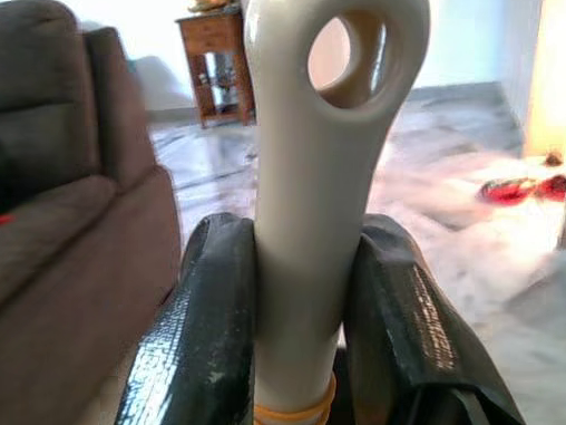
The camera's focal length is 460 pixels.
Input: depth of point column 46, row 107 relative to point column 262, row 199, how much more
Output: 83cm
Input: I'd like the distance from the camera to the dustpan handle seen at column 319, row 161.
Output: 7cm
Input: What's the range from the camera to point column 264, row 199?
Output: 8cm
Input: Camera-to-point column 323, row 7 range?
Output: 6cm
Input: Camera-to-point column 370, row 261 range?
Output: 8cm
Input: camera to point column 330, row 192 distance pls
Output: 7cm
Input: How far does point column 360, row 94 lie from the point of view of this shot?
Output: 7cm
